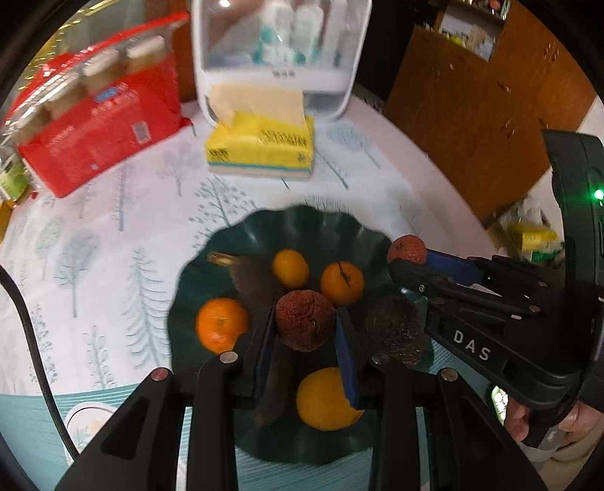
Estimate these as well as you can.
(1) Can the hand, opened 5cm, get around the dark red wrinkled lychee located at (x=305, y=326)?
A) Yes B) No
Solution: A
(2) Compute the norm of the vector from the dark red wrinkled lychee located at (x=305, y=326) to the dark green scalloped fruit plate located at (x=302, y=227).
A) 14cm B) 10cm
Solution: A
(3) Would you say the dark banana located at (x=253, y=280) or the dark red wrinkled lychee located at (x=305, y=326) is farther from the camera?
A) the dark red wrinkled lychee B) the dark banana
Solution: B
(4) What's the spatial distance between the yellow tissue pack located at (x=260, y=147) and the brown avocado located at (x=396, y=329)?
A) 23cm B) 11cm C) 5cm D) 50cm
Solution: A
